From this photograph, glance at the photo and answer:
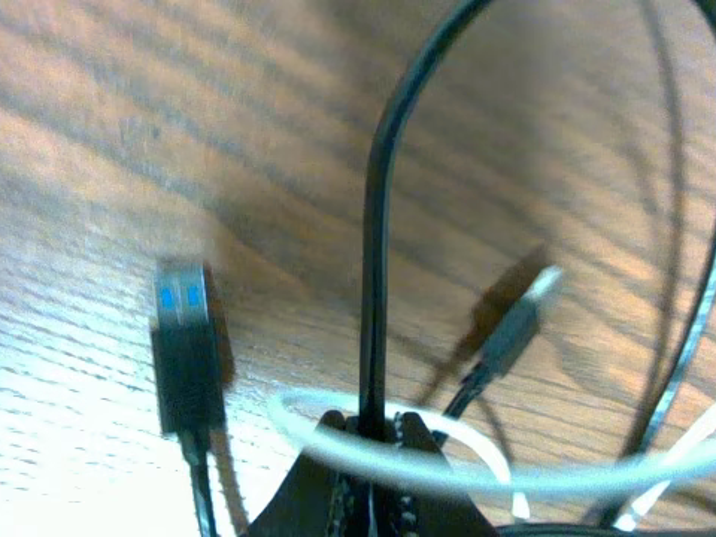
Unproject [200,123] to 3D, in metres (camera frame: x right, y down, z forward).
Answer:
(-0.040, -0.037, 0.124)

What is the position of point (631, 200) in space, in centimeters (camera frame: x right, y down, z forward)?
(8.8, -2.2, 15.2)

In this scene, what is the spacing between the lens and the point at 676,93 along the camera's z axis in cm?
15.3

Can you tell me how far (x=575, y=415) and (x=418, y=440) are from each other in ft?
0.32

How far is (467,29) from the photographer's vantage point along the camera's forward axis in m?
0.14

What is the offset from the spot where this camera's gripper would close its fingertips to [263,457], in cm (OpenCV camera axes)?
(-2.8, 1.8, 3.8)

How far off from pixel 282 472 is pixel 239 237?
65 millimetres

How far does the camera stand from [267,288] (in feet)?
0.43

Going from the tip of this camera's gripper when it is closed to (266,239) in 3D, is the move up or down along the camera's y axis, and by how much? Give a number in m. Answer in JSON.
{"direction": "up", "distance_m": 0.042}

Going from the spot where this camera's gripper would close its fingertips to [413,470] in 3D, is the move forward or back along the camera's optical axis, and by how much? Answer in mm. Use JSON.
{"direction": "back", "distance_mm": 26}

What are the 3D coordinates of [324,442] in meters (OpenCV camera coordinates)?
(-0.005, 0.028, 0.078)

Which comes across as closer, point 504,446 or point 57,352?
point 57,352

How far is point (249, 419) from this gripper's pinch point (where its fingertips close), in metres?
0.05

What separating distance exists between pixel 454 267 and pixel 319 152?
5.0 centimetres

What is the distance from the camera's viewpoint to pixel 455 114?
13.8 cm

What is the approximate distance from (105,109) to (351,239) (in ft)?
0.23

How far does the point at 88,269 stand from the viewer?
0.12 meters

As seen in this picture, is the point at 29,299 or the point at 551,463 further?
the point at 551,463

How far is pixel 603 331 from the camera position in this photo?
6.02 inches

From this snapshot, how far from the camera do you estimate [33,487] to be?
12.2 cm

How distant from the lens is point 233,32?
0.12 meters

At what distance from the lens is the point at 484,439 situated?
14.7 centimetres

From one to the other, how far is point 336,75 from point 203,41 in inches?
1.35

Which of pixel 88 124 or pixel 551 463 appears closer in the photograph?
pixel 88 124

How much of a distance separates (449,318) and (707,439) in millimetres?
109
